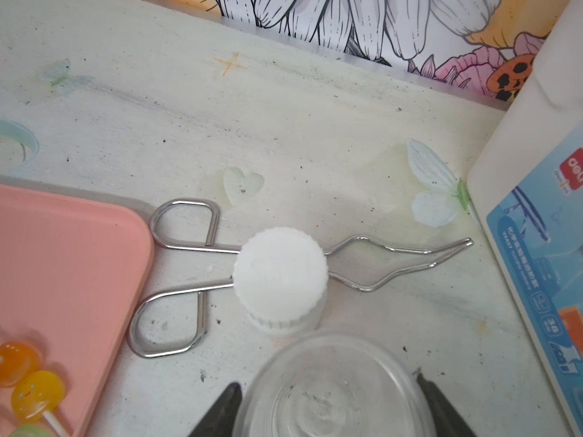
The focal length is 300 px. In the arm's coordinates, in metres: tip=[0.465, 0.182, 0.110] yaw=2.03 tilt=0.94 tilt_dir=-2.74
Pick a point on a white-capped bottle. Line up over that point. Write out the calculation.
White-capped bottle: pixel (280, 269)
Spot straight below the gripper: (319, 392)
Gap right in the image ≈ -0.023 m
Gap up in the image ≈ 0.045 m
Image right, in the arm's axes = (cos(yaw), sin(yaw)) = (cos(2.03), sin(2.03)) = (-0.443, 0.896)
Image up, in the arm's axes = (-sin(yaw), cos(yaw)) = (-0.896, -0.443)
Move = gap right × image right + gap up × image up = -0.023 × (-0.443, 0.896) + 0.045 × (-0.896, -0.443) = (-0.030, -0.041) m
Target = tip + move = (0.465, 0.182) + (-0.030, -0.041) = (0.435, 0.141) m
Length of the move = √((-0.030)² + (-0.041)²) = 0.051 m
Already lined up (within 0.02 m)? 0.051 ≥ 0.02, so no
